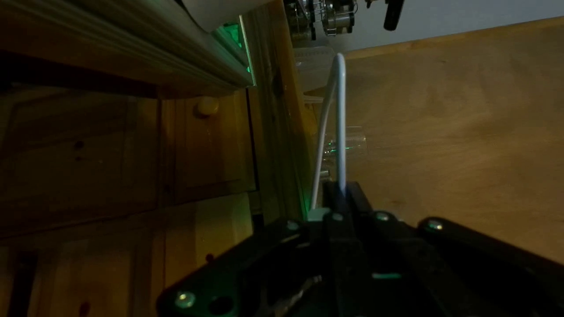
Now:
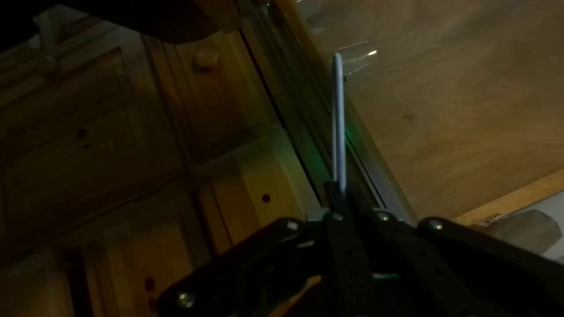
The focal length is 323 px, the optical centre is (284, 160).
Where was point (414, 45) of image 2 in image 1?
[419, 134]
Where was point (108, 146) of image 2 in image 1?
[97, 163]
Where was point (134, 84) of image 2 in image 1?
[139, 113]
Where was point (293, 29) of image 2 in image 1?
[288, 102]
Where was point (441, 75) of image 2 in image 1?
[438, 170]
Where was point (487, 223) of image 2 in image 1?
out of view
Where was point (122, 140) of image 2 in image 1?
[111, 161]
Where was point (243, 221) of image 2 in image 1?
[181, 274]
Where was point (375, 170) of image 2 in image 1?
hidden
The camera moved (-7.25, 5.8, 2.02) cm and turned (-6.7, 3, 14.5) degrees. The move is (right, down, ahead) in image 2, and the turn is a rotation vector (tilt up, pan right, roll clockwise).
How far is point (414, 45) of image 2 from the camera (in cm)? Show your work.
In image 1: (419, 134)
Lens distortion: small
With the camera's turn undone = (419, 134) rotated by (6.7, -3, -14.5) degrees = (387, 66)
Disparity in x = 387 - 414 = -27 px
Pixels from centre = 387 - 284 = 103 px
Depth = (focal length * move right - pixels from centre * move ahead) / disparity = (323 * (-7.25) - 103 * 2.02) / (-27) = (-2341.75 - 208.06) / (-27) = -2549.81 / (-27) = 94.4 cm
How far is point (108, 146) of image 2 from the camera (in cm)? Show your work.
In image 1: (97, 163)
Lens distortion: small
With the camera's turn undone = (97, 163) rotated by (6.7, -3, -14.5) degrees = (77, 175)
Disparity in x = 77 - 108 = -31 px
Pixels from centre = 77 - 284 = -207 px
Depth = (focal length * move right - pixels from centre * move ahead) / disparity = (323 * (-7.25) - (-207) * 2.02) / (-31) = (-2341.75 - (-418.14)) / (-31) = -1923.61 / (-31) = 62.1 cm
